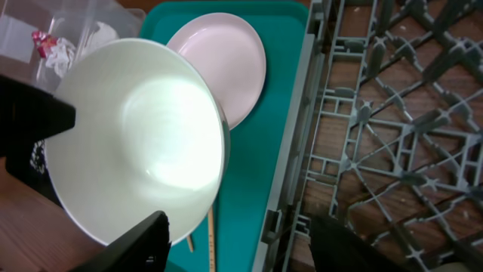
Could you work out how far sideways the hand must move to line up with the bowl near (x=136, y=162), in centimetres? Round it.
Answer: left by 7 cm
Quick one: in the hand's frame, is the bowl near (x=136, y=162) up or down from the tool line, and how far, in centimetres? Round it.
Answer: down by 2 cm
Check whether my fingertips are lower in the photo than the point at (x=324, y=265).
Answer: no
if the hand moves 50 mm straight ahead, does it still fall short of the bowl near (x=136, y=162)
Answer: yes
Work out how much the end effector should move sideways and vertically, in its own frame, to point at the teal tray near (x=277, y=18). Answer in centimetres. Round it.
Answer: right by 5 cm, then up by 8 cm
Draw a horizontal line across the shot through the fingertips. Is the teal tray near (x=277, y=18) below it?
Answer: no
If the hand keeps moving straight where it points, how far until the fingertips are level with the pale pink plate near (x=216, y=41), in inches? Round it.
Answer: 13 in
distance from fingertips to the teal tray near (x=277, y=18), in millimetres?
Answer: 317 mm
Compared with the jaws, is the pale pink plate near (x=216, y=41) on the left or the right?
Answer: left
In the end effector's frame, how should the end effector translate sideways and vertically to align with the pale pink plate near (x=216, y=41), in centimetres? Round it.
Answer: left by 4 cm, then up by 5 cm
